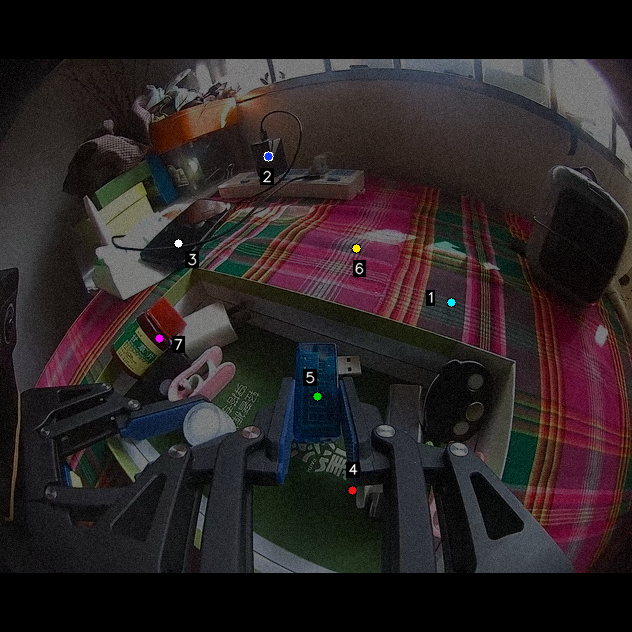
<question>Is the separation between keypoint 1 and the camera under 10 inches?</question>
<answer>yep</answer>
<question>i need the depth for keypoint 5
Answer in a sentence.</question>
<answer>I'd estimate 4.8 inches.</answer>
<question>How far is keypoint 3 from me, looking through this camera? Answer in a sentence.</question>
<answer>I'd estimate 10.2 inches.</answer>
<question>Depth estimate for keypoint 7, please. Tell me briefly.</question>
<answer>Maybe 5.3 inches.</answer>
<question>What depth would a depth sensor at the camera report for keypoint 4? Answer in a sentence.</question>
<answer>It's roughly 4.1 inches from the lens.</answer>
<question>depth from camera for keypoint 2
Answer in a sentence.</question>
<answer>The camera is 12.4 inches from keypoint 2.</answer>
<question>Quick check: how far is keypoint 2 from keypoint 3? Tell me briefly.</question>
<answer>7.9 inches</answer>
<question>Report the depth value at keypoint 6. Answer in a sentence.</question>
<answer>I'd estimate 8.8 inches.</answer>
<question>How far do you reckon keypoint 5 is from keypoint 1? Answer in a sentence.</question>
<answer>I get 5.2 inches.</answer>
